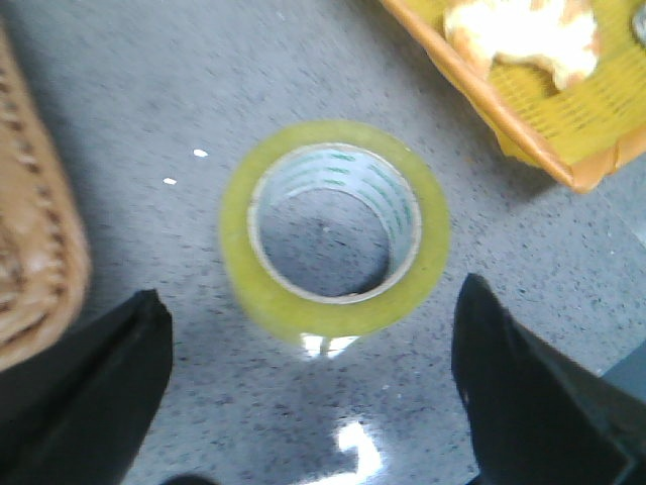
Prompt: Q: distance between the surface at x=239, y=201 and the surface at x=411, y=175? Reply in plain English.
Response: 83 millimeters or so.

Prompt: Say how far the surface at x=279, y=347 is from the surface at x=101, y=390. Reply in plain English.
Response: They're about 176 millimeters apart.

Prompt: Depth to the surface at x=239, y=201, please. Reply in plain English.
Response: Around 224 millimeters.

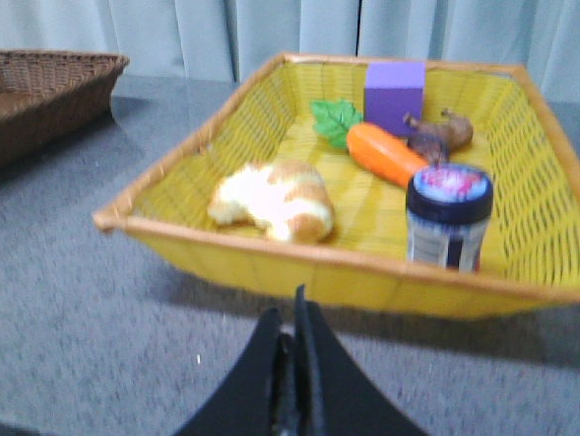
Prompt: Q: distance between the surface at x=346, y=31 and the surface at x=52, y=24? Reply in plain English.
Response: 503 millimeters or so.

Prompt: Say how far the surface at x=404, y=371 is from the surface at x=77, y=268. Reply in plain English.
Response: They're about 237 millimeters apart.

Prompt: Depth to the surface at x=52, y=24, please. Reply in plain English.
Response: Around 820 millimeters.

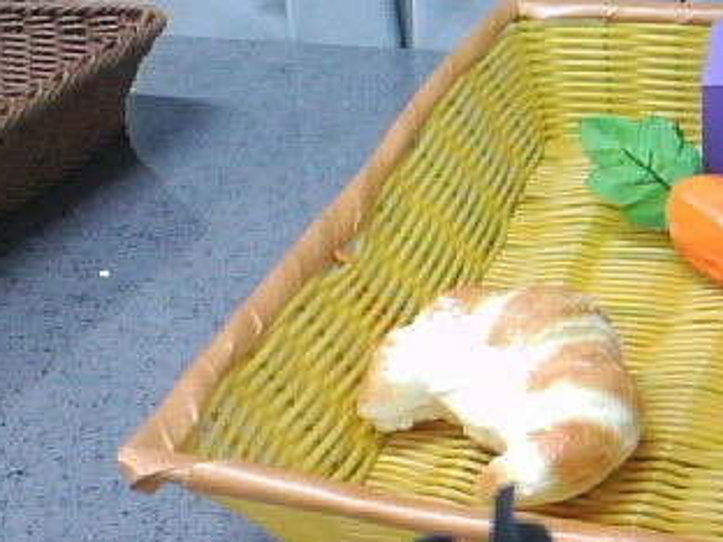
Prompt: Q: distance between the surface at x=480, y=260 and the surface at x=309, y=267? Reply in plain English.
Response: 111 millimeters or so.

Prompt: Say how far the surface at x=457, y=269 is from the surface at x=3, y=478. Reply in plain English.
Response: They're about 196 millimeters apart.

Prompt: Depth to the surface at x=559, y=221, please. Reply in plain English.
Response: Around 530 millimeters.

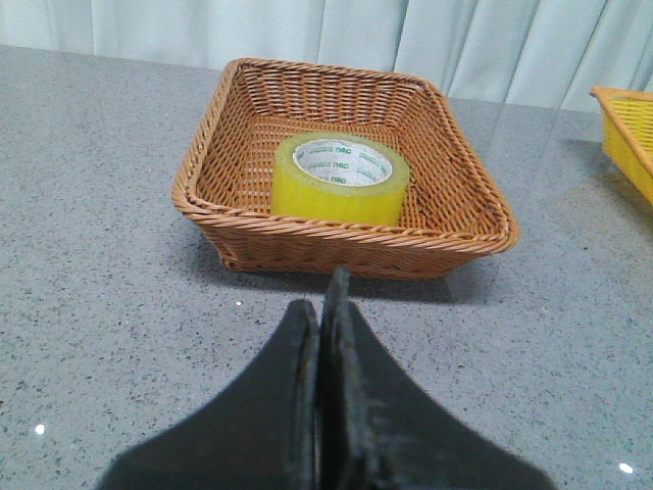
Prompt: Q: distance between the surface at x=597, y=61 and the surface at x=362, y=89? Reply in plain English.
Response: 413 millimeters or so.

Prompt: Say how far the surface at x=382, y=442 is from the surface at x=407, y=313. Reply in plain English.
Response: They're about 310 millimeters apart.

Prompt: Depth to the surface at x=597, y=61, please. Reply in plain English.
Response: Around 768 millimeters.

